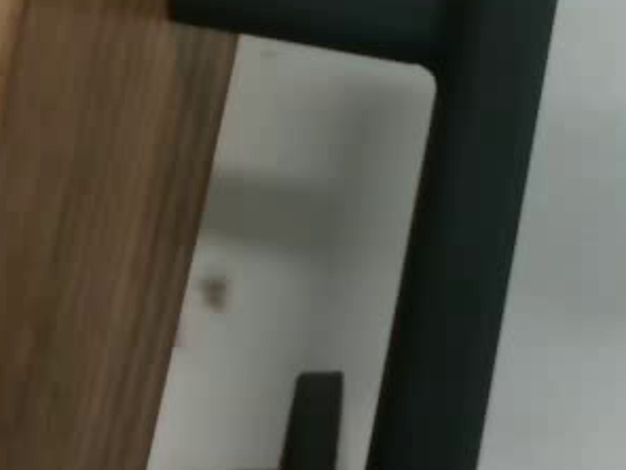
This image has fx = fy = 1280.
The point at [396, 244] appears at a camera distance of 25.1 centimeters.
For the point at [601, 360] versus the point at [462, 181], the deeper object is the point at [601, 360].
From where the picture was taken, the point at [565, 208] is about 24.8 centimeters away.
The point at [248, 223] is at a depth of 25.4 centimeters.
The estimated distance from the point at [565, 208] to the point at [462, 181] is 9.2 centimeters.
